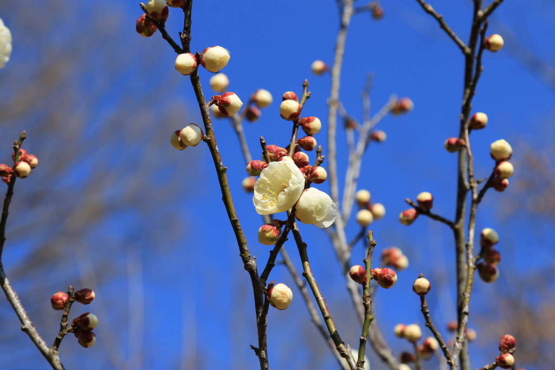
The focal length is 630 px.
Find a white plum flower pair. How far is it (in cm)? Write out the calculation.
Pixel: (291, 193)
Endpoints: (258, 179), (334, 217)
Size in the image = sqrt((334 - 258)^2 + (217 - 179)^2) = 85 px
True size ≈ 3.5 cm
Distance = focal length * true size / size in the image = 630 * 3.5 / 85 = 25.9 cm
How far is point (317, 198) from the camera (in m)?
0.255
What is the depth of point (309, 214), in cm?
25.5
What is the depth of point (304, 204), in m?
0.254
